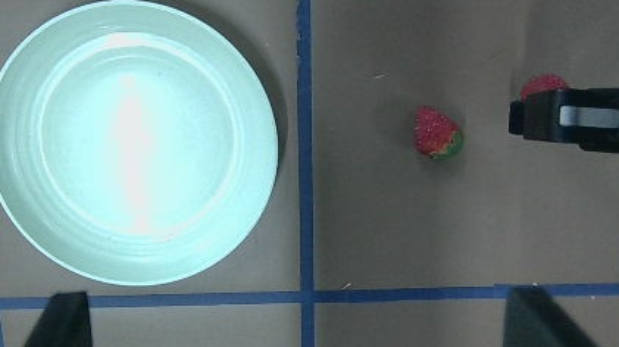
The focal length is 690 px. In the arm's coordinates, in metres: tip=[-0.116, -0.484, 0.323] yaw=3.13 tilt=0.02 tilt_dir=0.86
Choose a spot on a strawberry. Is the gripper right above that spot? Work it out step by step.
Strawberry: pixel (438, 138)
Spot straight below the gripper: (280, 91)
Offset right in the picture ≈ 0.103 m
Offset up in the picture ≈ -0.029 m
Picture right, in the arm's axes = (cos(yaw), sin(yaw)) = (cos(3.13), sin(3.13)) = (-1.000, 0.012)
Picture up, in the arm's axes = (-sin(yaw), cos(yaw)) = (-0.012, -1.000)
Move = offset right · picture right + offset up · picture up = 0.103 · (-1.000, 0.012) + (-0.029) · (-0.012, -1.000) = (-0.103, 0.030) m
Goal = tip + move = (-0.116, -0.484) + (-0.103, 0.030) = (-0.219, -0.454) m
Distance to move = √((-0.103)² + 0.030²) = 0.107 m
Lined up (within 0.02 m)? 0.107 ≥ 0.02, so no
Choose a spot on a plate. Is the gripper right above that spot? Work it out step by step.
Plate: pixel (133, 133)
Spot straight below the gripper: (280, 91)
Offset right in the picture ≈ -0.102 m
Offset up in the picture ≈ -0.027 m
Picture right, in the arm's axes = (cos(yaw), sin(yaw)) = (cos(3.13), sin(3.13)) = (-1.000, 0.012)
Picture up, in the arm's axes = (-sin(yaw), cos(yaw)) = (-0.012, -1.000)
Move = offset right · picture right + offset up · picture up = -0.102 · (-1.000, 0.012) + (-0.027) · (-0.012, -1.000) = (0.102, 0.026) m
Goal = tip + move = (-0.116, -0.484) + (0.102, 0.026) = (-0.014, -0.458) m
Distance to move = √(0.102² + 0.026²) = 0.105 m
Lined up (within 0.02 m)? 0.105 ≥ 0.02, so no
